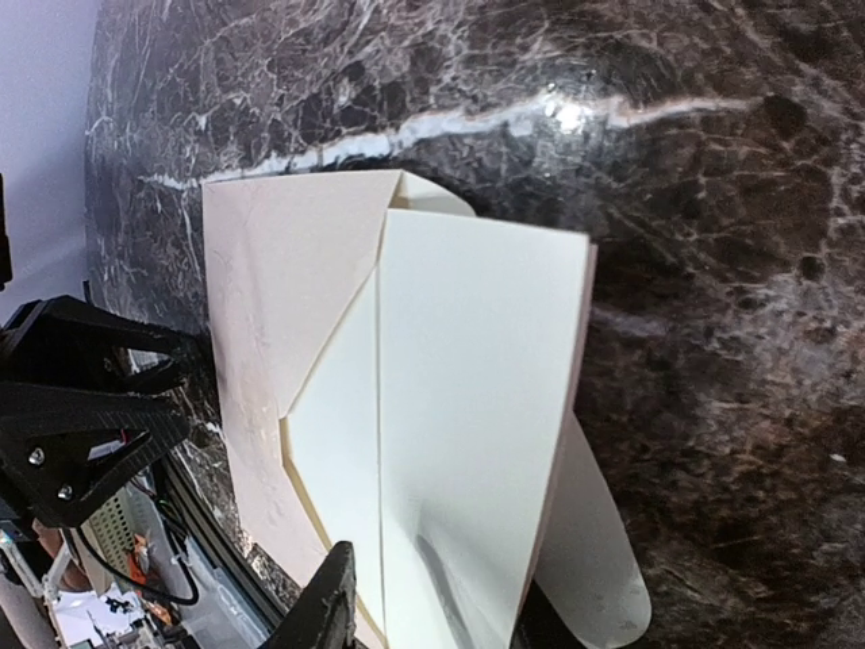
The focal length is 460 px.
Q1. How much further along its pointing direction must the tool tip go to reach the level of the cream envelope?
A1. Approximately 2.2 cm.

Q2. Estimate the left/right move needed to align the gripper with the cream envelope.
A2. Left: 0.5 cm.

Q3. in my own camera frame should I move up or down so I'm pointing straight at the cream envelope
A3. Up.

